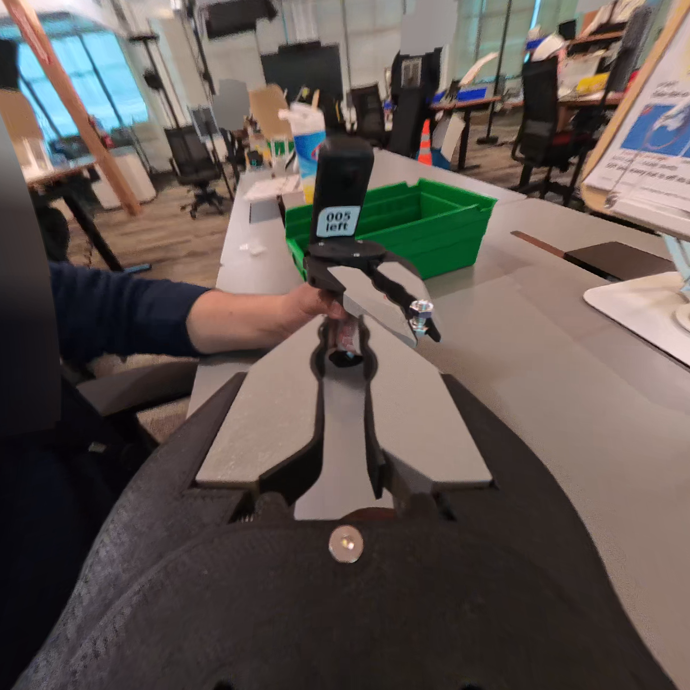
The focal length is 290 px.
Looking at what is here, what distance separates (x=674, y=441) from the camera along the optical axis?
234 millimetres

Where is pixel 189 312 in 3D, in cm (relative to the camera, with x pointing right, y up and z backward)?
(-19.9, 4.1, -37.2)

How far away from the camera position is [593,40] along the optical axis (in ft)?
11.171

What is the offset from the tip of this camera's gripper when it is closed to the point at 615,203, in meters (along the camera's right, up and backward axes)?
(0.275, 0.129, -0.142)

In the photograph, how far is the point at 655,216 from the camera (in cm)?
26.2

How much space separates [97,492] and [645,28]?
2624 mm

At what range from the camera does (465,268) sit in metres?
0.491

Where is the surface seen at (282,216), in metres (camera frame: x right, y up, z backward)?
(-0.188, 0.387, -0.872)

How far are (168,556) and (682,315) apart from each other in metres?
0.502

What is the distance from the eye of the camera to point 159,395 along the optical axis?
0.441m

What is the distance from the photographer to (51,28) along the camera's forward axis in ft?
13.388

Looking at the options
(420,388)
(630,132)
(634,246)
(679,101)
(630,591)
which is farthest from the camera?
(634,246)

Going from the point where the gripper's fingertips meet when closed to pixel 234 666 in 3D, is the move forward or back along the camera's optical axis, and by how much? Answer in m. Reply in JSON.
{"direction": "back", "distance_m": 0.115}

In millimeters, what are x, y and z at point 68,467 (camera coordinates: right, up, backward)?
(-255, -113, -268)

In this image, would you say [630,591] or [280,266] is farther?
[280,266]

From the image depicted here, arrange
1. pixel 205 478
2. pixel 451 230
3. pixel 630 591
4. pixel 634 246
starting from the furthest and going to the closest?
pixel 634 246, pixel 451 230, pixel 630 591, pixel 205 478

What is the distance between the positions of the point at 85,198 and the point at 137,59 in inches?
93.56

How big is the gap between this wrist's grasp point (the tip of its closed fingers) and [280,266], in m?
0.480

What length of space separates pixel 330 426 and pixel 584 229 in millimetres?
607

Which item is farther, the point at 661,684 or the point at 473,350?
the point at 473,350

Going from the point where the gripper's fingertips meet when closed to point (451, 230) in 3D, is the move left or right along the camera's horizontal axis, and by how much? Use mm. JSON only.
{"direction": "right", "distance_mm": 155}

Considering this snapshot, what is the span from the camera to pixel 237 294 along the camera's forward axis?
1.236ft

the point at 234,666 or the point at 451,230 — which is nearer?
the point at 234,666

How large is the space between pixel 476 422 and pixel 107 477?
14.43 inches

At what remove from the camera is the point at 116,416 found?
43.0 cm

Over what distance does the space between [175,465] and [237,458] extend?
0.045 feet

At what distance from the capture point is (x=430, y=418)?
0.259 feet
